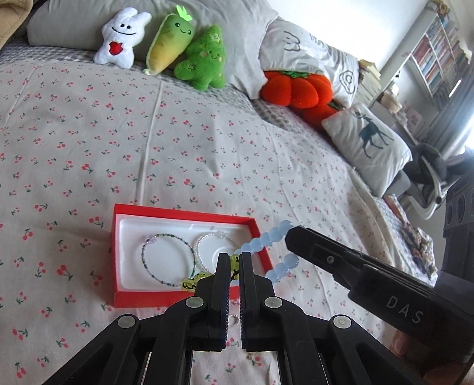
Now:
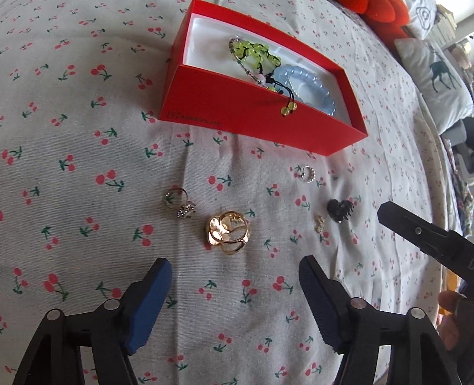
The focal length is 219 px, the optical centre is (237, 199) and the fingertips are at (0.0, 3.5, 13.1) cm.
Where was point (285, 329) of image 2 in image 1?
out of view
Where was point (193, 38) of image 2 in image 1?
[122, 245]
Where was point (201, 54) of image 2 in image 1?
[130, 263]
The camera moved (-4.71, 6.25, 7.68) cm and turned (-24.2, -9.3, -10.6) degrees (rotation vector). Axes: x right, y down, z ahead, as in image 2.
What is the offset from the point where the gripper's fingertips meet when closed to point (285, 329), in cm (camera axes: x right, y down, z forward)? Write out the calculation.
In image 1: out of view, so can't triangulate
Estimated depth ≈ 14.4 cm
Right of the camera ≈ 3.7 cm
Down from the camera ≈ 10.1 cm
From the fingertips = (right, down, depth) - fingertips = (3.7, 10.1, 14.4) - (0.0, 3.5, 13.1) = (3.7, 6.6, 1.3) cm
If I closed now, would that point be between the fingertips? no
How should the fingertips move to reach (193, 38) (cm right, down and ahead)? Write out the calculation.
In image 1: (122, 245)
Lens distortion: too large to triangulate
Estimated depth ≈ 12.9 cm
Right of the camera ≈ -3.3 cm
Down from the camera ≈ -12.1 cm
From the fingertips = (right, down, depth) - fingertips = (-3.3, -12.1, 12.9) - (0.0, 3.5, 13.1) = (-3.3, -15.6, -0.2) cm
If I closed now, would that point be between the fingertips? no
